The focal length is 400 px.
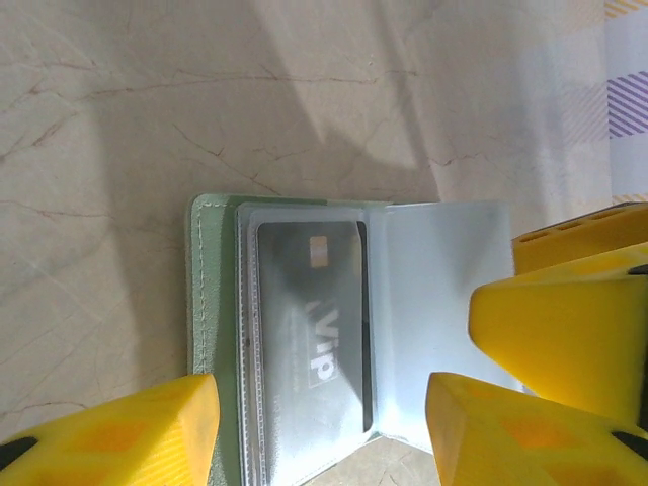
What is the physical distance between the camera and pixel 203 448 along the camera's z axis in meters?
0.08

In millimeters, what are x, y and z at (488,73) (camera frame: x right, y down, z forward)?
(118, -119, 274)

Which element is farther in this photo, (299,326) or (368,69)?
(368,69)

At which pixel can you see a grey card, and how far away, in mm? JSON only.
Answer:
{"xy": [310, 324], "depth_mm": 138}

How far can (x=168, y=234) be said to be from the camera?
11.6 cm

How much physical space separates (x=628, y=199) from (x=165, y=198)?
0.70 m

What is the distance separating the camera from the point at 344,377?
15.0cm

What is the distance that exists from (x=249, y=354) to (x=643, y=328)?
9.6cm

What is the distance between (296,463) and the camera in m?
0.13

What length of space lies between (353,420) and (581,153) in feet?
1.42

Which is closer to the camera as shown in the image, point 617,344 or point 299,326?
point 617,344

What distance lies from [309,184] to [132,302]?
7.7 centimetres

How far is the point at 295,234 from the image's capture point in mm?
134

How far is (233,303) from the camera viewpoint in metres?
0.12

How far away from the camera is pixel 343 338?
0.493 feet

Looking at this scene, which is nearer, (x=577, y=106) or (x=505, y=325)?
(x=505, y=325)

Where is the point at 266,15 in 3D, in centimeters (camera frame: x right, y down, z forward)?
(-1.9, -8.3, 14.3)

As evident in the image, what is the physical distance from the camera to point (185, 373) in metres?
0.12
